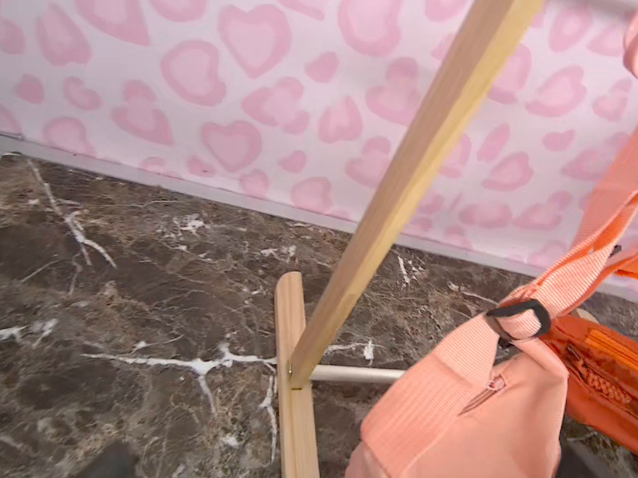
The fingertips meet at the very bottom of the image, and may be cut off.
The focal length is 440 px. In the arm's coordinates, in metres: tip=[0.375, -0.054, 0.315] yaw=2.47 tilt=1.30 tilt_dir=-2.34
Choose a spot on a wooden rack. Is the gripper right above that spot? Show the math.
Wooden rack: pixel (443, 98)
Spot straight below the gripper: below the picture
Gap right in the picture ≈ 0.044 m
Gap up in the picture ≈ 0.152 m
Picture right, in the arm's axes = (cos(yaw), sin(yaw)) = (cos(2.47), sin(2.47)) = (-0.783, 0.622)
Picture up, in the arm's axes = (-sin(yaw), cos(yaw)) = (-0.622, -0.783)
Move = gap right × picture right + gap up × picture up = 0.044 × (-0.783, 0.622) + 0.152 × (-0.622, -0.783) = (-0.129, -0.092) m
Goal = tip + move = (0.375, -0.054) + (-0.129, -0.092) = (0.246, -0.146) m
Length of the move = √((-0.129)² + (-0.092)²) = 0.158 m
Lined up (within 0.02 m)? 0.158 ≥ 0.02, so no
